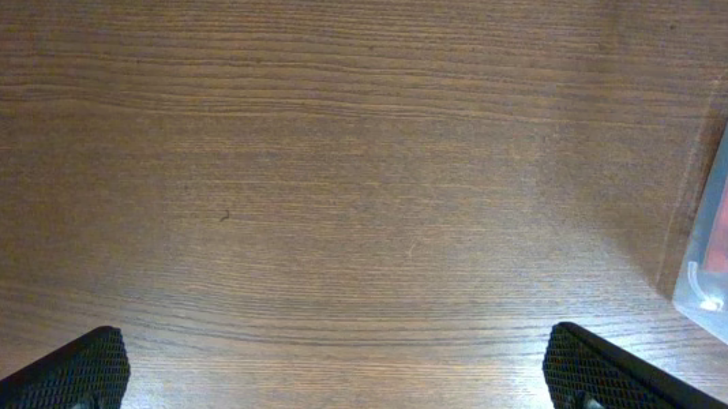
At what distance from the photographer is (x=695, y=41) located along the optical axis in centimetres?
29.8

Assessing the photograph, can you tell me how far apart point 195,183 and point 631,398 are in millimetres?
276

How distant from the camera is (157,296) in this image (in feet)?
1.010

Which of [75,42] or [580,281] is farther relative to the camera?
[580,281]

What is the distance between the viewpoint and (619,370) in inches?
2.96

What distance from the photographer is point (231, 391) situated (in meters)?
0.324

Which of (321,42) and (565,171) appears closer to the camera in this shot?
(321,42)

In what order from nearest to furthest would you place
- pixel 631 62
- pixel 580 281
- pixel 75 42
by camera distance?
pixel 75 42 < pixel 631 62 < pixel 580 281

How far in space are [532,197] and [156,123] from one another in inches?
10.23

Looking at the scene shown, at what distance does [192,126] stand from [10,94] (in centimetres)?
12.3

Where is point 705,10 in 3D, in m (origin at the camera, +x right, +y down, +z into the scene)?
(0.222, -0.127, 0.294)

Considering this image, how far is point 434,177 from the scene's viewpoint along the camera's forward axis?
0.304 metres

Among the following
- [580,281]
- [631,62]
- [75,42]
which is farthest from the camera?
[580,281]

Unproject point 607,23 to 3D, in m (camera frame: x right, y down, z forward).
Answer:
(0.158, -0.118, 0.292)

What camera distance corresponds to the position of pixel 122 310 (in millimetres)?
308

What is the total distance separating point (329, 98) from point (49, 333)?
0.860 ft

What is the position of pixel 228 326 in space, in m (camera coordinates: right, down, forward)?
(-0.098, 0.088, 0.315)

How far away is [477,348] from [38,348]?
320 millimetres

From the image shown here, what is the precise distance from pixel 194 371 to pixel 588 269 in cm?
29.3

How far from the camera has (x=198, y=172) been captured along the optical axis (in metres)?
0.293

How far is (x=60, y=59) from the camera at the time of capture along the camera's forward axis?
0.274m

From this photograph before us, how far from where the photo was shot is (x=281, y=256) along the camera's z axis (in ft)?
1.010

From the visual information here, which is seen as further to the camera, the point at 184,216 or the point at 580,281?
the point at 580,281
